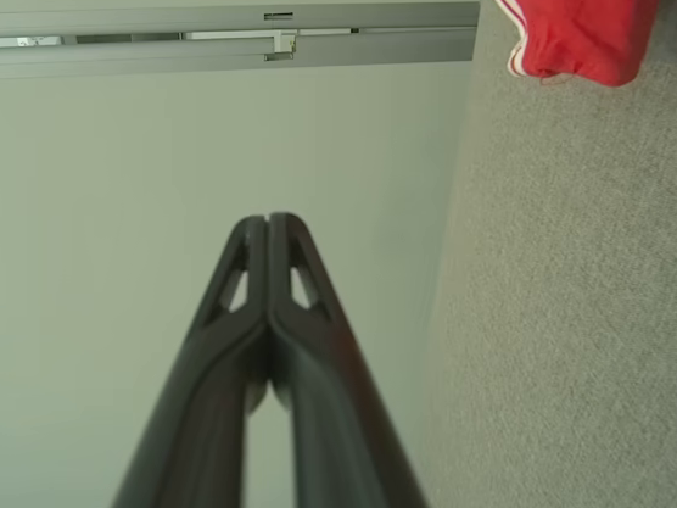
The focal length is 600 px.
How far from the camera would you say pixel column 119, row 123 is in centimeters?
~54.9 cm

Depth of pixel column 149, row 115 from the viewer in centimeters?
~55.2 cm

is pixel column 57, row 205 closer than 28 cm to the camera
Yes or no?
no

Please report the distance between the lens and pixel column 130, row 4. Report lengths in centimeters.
~49.1 cm

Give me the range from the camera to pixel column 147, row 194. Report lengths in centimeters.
~58.1 cm

